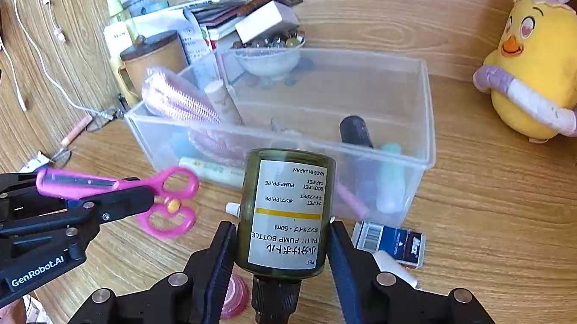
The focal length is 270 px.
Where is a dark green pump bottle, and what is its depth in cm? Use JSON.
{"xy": [287, 194], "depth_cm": 10.2}
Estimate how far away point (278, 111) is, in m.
0.321
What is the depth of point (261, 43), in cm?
34.7
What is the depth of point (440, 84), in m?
0.324
